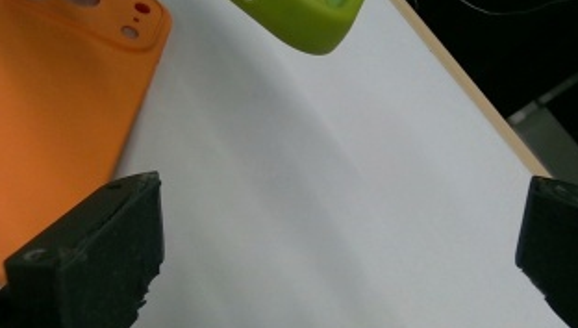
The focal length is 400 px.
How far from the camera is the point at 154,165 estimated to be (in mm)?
175

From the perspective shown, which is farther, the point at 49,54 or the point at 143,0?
the point at 143,0

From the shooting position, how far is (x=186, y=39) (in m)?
0.225

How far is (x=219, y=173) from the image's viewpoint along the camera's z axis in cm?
19.0

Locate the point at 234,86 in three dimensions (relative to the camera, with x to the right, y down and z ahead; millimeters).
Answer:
(-30, -43, 225)

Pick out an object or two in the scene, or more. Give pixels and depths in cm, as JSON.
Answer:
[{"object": "orange case", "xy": [8, 113], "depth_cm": 14.3}]

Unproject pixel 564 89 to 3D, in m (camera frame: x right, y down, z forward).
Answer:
(0.951, -0.256, 1.353)

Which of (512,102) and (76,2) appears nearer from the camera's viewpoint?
(76,2)

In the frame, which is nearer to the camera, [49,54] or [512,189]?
[49,54]

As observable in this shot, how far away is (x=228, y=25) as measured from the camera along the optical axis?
0.252 m

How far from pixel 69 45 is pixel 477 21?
148.7 centimetres

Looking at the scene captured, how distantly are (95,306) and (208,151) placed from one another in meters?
0.135

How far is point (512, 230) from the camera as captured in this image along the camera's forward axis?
0.293m

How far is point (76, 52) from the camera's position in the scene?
0.170m

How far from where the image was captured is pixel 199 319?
0.151 m

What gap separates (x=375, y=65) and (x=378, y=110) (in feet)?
0.170

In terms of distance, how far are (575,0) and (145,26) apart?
134.6 centimetres

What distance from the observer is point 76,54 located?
0.555ft
